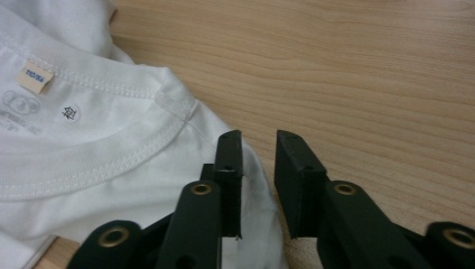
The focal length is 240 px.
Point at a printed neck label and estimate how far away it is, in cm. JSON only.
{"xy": [34, 77], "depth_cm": 14.4}
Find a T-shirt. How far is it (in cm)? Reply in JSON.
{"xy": [109, 137], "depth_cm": 12.6}
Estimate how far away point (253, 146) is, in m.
0.131
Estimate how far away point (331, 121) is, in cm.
13.5
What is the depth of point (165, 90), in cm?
14.1
